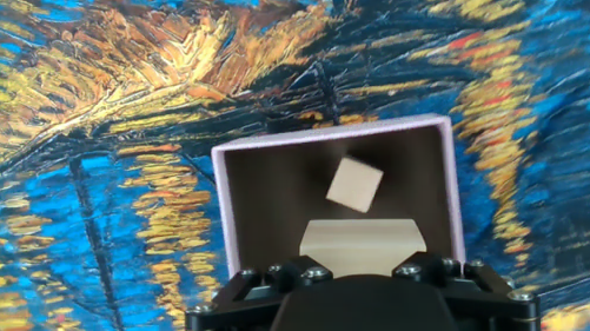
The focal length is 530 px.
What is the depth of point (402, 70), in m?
0.39
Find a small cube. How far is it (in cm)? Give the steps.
Pixel: (357, 178)
Opposite edges: (346, 205), (363, 164)
Apparent size = √((363 − 346)² + (205 − 164)²) = 44 px
Physical size ≈ 3.1 cm
Distance from the camera = focal length × physical size ÷ apparent size = 530 × 3.1 ÷ 44 = 37.3 cm
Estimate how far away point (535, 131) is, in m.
0.40
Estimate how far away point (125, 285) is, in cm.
40.2
